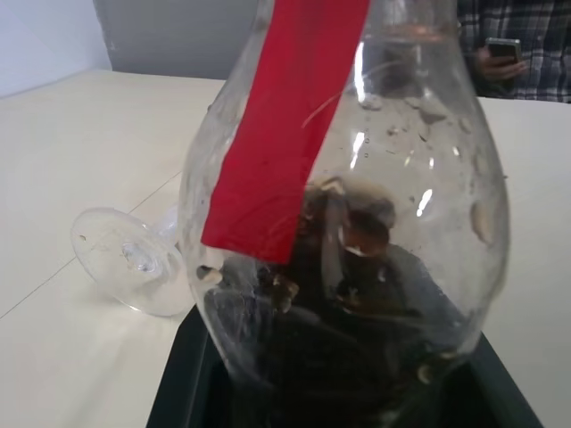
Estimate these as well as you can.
the depth at point (25, 279)?
Answer: Roughly 0.244 meters.
From where this photo was taken, how far away is point (485, 341)?
Answer: Roughly 0.072 meters.
Which one is closer up, point (180, 365) or point (73, 384)?
Answer: Point (180, 365).
how much behind point (122, 372) is point (28, 305)
Answer: Roughly 0.038 meters.
Guess how far point (276, 60) is from the lens.
Answer: Roughly 0.107 meters.
How far is point (485, 341) located from point (180, 365)?
Answer: Roughly 0.061 meters.
Distance between point (276, 60) and point (122, 372) please
Answer: Roughly 0.179 meters.
